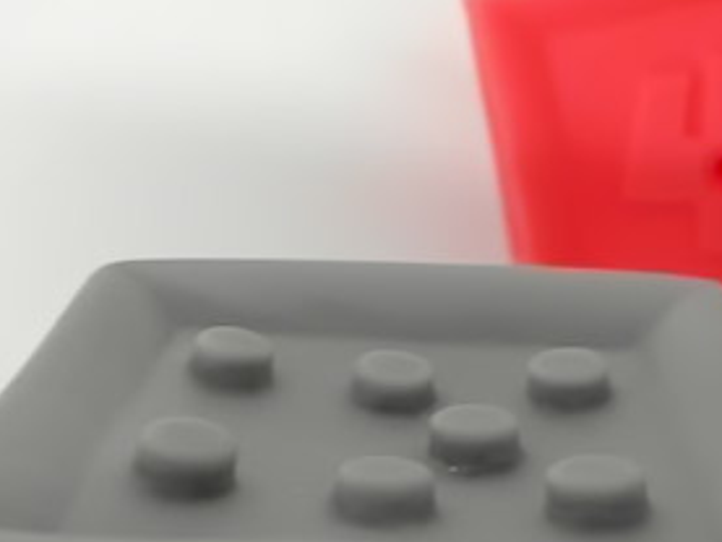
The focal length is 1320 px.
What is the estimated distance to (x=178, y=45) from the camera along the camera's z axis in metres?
0.22

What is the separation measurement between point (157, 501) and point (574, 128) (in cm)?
10.8

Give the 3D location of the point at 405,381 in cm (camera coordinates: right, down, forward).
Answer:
(0.3, 0.8, 9.0)

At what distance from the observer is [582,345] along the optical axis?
10.3cm

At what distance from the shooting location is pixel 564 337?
10.3cm

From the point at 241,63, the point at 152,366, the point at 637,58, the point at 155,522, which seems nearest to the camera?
the point at 155,522

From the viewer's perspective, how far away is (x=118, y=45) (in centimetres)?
22.3

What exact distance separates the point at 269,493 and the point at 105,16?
0.16 m

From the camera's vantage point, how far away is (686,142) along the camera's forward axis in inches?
6.72

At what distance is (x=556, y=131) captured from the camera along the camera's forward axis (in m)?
0.17

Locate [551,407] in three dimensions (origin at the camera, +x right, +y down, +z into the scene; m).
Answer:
(0.013, 0.010, 0.092)

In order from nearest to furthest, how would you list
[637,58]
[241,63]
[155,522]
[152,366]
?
[155,522], [152,366], [637,58], [241,63]

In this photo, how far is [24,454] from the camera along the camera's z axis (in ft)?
0.26

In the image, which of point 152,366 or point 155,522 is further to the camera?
point 152,366

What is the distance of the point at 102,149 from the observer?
228 millimetres

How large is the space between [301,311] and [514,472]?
0.093ft

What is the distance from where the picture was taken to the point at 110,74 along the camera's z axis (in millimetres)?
224

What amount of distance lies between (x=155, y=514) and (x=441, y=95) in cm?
15.5

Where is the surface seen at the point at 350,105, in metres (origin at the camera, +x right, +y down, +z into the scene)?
(-0.002, -0.028, 0.223)

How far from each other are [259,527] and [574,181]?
108 mm

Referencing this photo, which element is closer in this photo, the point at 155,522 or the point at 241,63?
the point at 155,522

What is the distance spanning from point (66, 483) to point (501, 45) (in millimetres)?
106
